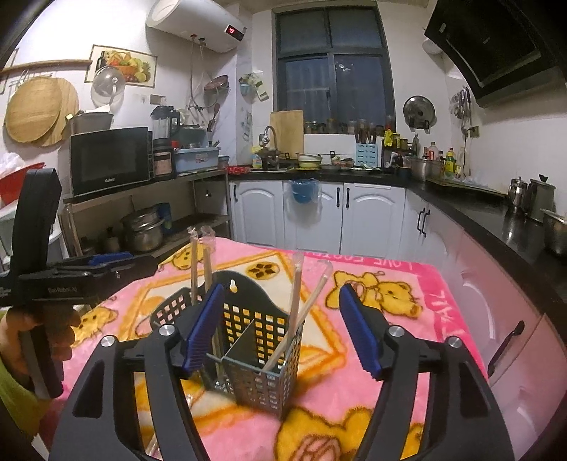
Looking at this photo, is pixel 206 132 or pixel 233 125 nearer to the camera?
pixel 206 132

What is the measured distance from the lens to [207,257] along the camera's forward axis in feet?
0.770

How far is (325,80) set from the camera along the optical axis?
170.1cm

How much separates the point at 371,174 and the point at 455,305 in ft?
3.831

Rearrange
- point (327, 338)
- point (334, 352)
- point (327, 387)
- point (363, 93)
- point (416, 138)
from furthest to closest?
point (363, 93)
point (416, 138)
point (327, 338)
point (334, 352)
point (327, 387)

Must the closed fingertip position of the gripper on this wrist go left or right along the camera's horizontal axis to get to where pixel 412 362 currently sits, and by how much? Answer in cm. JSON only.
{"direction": "right", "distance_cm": 4.6}

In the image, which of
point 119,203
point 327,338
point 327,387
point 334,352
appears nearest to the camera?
point 327,387

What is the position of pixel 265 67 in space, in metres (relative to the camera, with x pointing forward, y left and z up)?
(1.693, 0.154, 1.637)

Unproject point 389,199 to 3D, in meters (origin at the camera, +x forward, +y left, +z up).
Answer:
(1.239, -0.683, 0.209)

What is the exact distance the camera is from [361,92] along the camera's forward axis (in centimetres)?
160.6

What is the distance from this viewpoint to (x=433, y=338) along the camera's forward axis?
0.930 ft

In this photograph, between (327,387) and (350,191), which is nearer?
(327,387)

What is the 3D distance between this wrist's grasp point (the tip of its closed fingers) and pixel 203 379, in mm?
209

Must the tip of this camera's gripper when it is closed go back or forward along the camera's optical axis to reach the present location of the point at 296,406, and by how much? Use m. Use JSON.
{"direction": "forward", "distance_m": 0.083}

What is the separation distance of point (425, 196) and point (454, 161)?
816 mm

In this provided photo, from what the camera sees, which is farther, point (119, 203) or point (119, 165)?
point (119, 203)

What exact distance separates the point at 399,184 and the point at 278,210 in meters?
0.843

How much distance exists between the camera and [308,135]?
5.946ft

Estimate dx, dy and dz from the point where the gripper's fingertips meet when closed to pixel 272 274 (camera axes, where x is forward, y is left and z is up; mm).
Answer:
(413, 23, -67)

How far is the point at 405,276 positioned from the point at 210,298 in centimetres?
53.1

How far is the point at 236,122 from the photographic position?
1.718 meters

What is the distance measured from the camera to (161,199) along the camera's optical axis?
4.619 ft

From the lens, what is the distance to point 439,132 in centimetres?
133.7

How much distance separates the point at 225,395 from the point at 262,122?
83.44 inches

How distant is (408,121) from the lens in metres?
1.438

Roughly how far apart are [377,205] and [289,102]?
1.407 m

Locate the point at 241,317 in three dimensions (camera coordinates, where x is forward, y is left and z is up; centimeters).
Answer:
(25.2, 5.0, -10.4)
